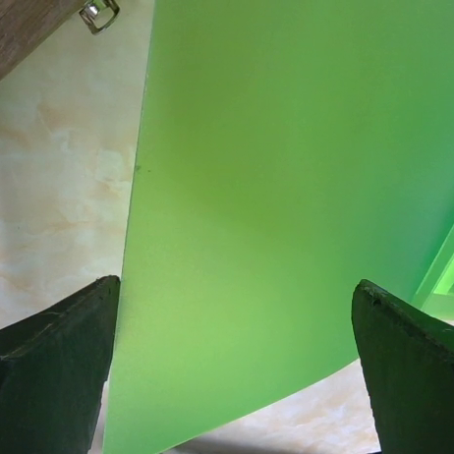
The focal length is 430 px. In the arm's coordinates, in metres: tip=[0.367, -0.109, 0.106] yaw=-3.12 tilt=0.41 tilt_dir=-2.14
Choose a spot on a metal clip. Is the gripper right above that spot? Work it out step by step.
Metal clip: at (94, 24)
Spot straight below the gripper: (194, 189)
Error right in the image ≈ -0.037 m
Error up in the image ≈ 0.080 m
Image right, in the arm's axes = (cos(yaw), sin(yaw)) = (cos(-3.12), sin(-3.12)) = (-1.000, -0.022)
Image up, in the arm's axes = (-sin(yaw), cos(yaw)) = (0.022, -1.000)
Move = error right × image right + error up × image up = -0.037 × (-1.000, -0.022) + 0.080 × (0.022, -1.000) = (0.039, -0.079) m
Goal = tip + move = (0.367, -0.109) + (0.039, -0.079) = (0.406, -0.188) m
Length of the move = √(0.039² + (-0.079)²) = 0.088 m
Lined up (within 0.02 m)? 0.088 ≥ 0.02, so no
